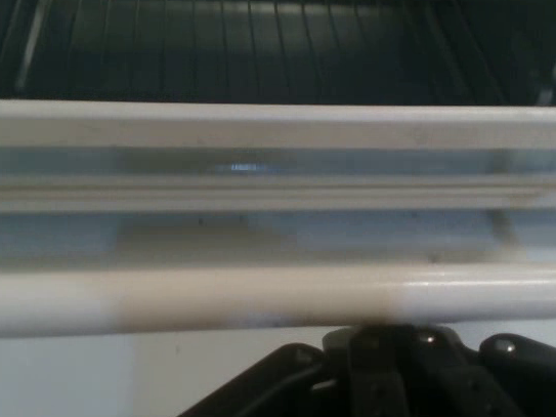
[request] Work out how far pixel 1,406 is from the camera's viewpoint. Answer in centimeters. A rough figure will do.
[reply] 33
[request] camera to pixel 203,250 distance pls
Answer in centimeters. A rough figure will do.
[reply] 42
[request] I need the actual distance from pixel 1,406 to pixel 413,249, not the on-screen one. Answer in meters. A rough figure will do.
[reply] 0.28
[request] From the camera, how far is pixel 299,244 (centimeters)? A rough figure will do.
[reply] 43
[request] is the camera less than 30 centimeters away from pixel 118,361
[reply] no
